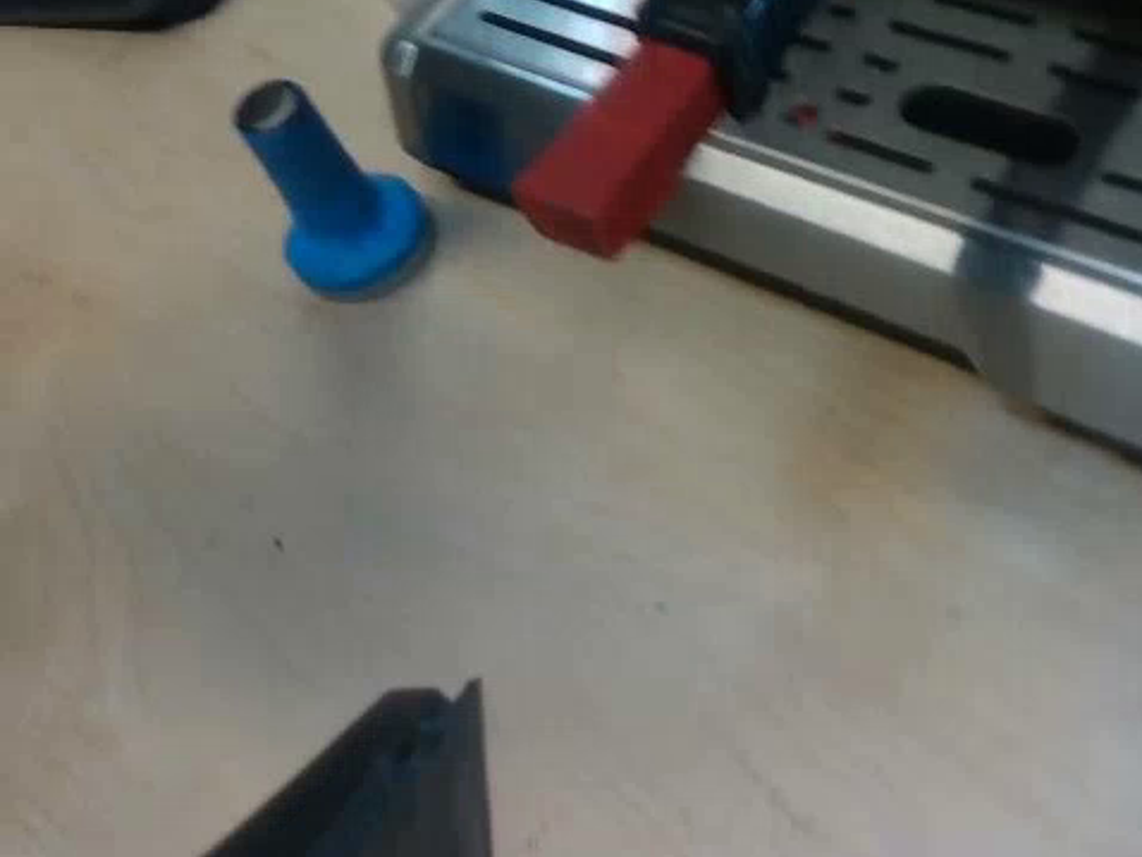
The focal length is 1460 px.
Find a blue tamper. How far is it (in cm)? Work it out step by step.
Location: (335, 196)
Edge pixels: (234, 123), (405, 279)
Size in the image = sqrt((405 - 234)^2 + (279 - 123)^2) = 231 px
Physical size ≈ 7.5 cm
Distance = focal length * physical size / size in the image = 1460 * 7.5 / 231 = 47.4 cm
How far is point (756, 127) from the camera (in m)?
0.443
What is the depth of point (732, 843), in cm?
38.1
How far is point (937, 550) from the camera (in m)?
0.417
